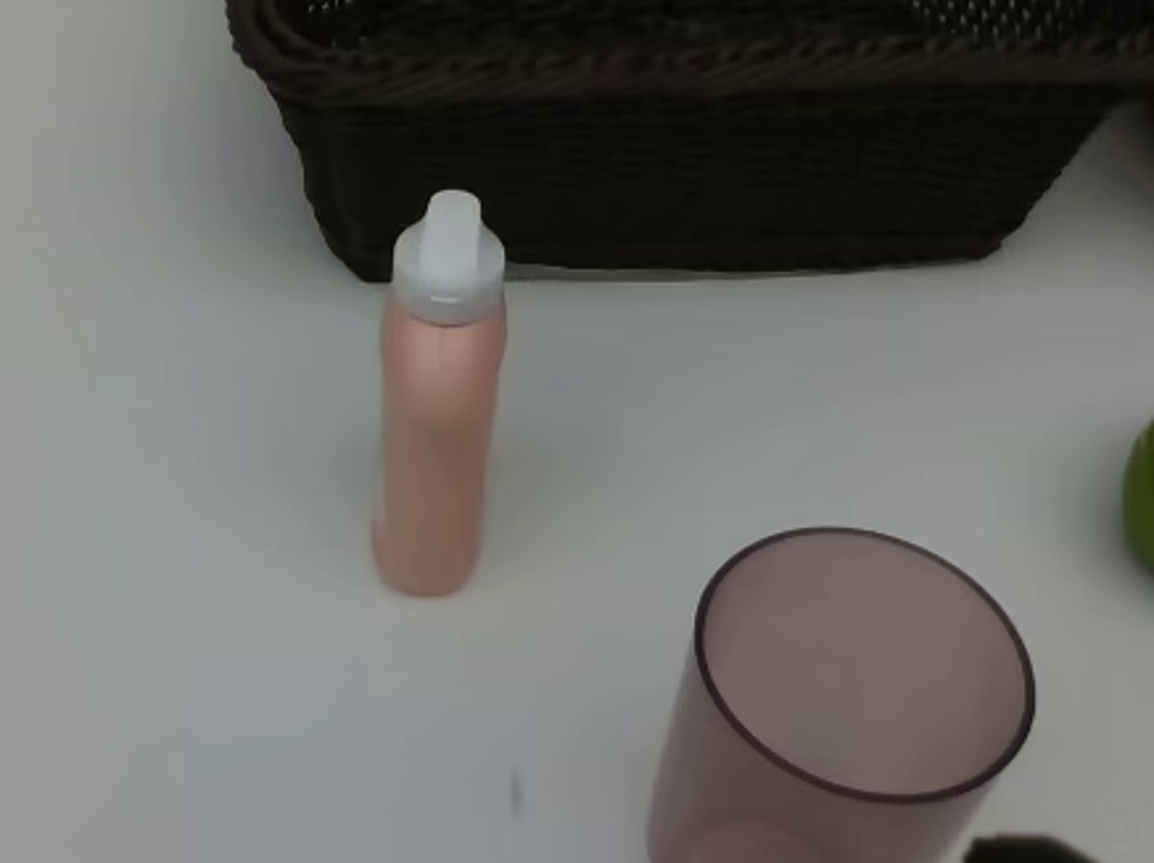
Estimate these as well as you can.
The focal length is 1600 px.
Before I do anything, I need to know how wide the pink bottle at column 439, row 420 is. From the image, the width of the pink bottle at column 439, row 420 is estimated at 1.2 inches.
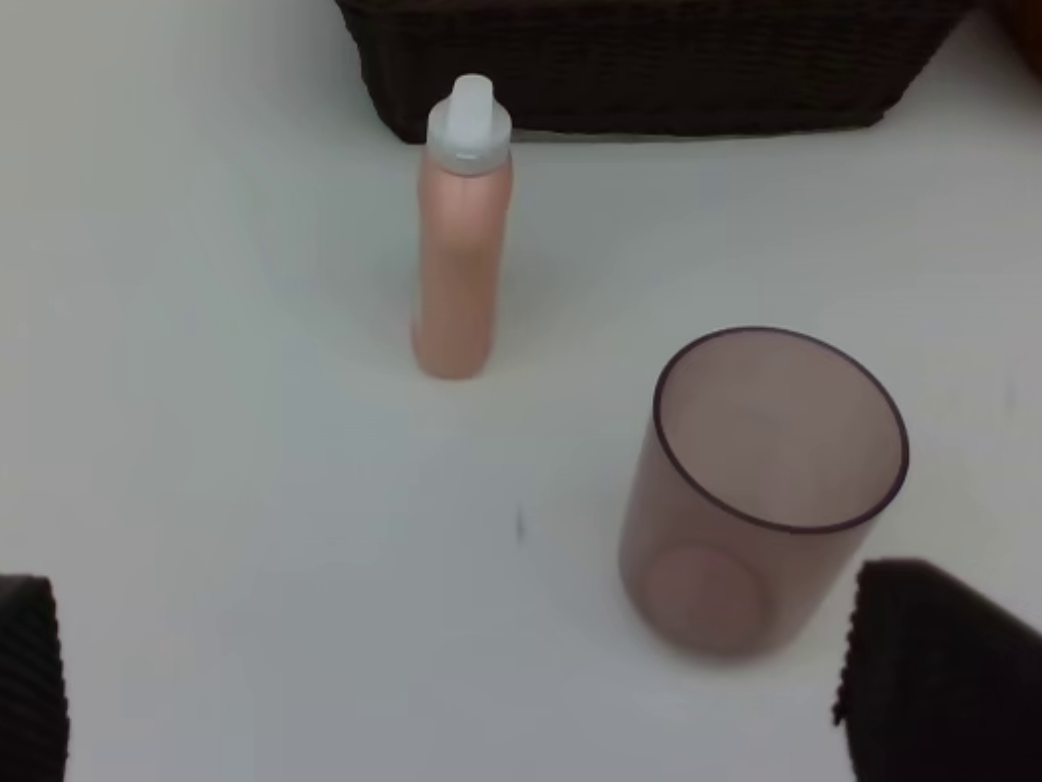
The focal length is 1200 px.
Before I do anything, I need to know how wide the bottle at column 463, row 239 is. From the image, the width of the bottle at column 463, row 239 is estimated at 1.1 inches.
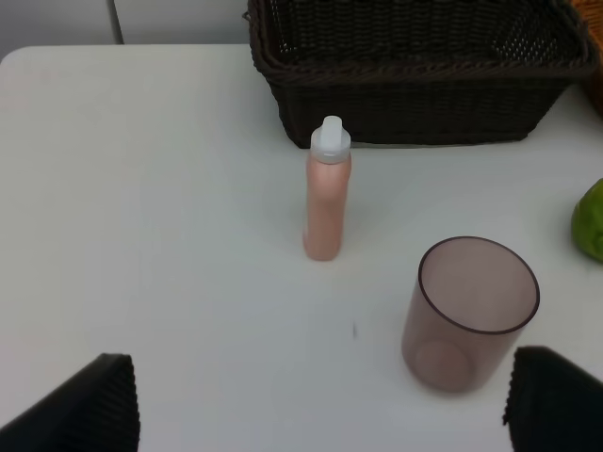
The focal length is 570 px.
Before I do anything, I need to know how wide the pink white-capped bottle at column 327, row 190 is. From the image, the width of the pink white-capped bottle at column 327, row 190 is estimated at 1.2 inches.
